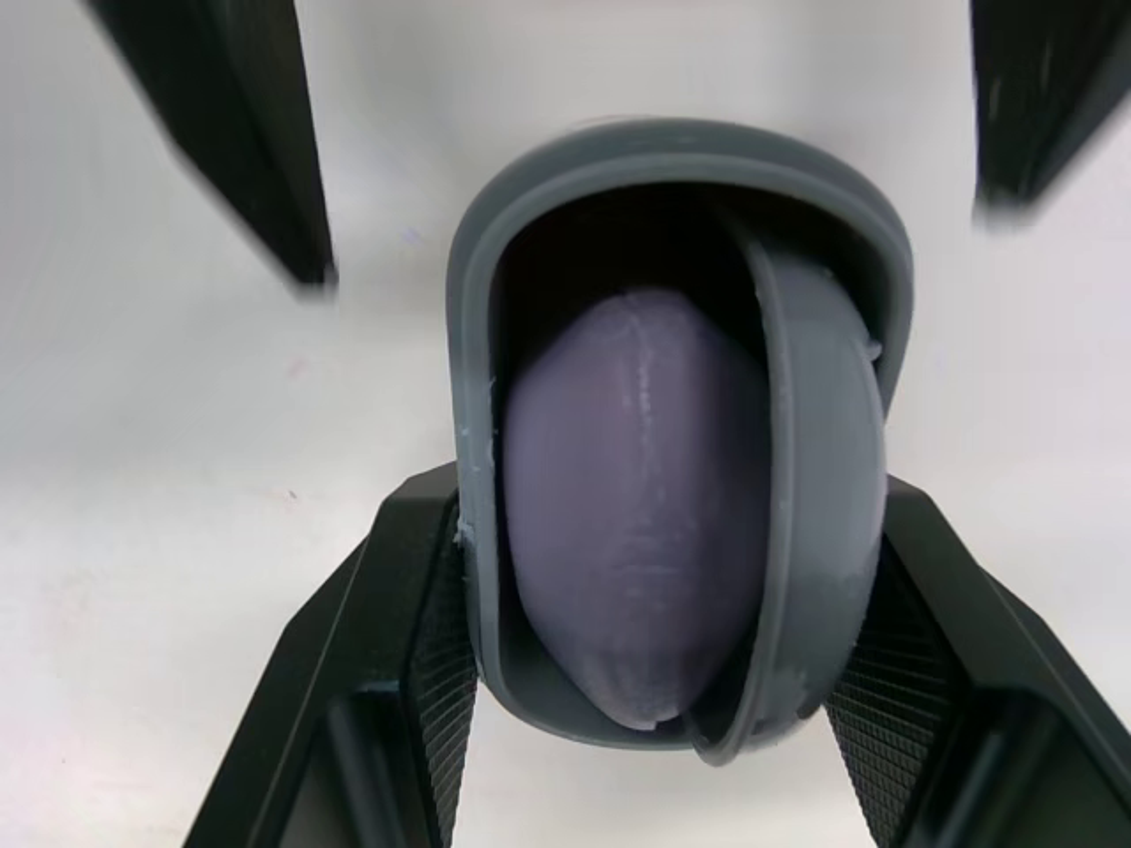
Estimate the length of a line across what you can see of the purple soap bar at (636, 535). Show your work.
Physical size ≈ 4.2 cm
Edge pixels: (636, 292), (636, 728)
Apparent size = 728 - 292 = 436 px
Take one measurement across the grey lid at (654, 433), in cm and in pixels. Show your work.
Physical size ≈ 3.8 cm
Edge pixels: (455, 404), (882, 467)
Apparent size = sqrt((882 - 455)^2 + (467 - 404)^2) = 432 px
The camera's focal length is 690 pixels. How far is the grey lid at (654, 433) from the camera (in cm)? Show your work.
Depth = focal length * physical size / apparent size = 690 * 3.8 / 432 = 6.1 cm
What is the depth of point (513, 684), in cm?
7.3
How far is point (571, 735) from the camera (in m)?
0.076
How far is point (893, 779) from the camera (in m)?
0.065
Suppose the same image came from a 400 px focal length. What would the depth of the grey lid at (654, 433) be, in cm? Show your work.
Depth = focal length * physical size / apparent size = 400 * 3.8 / 432 = 3.5 cm
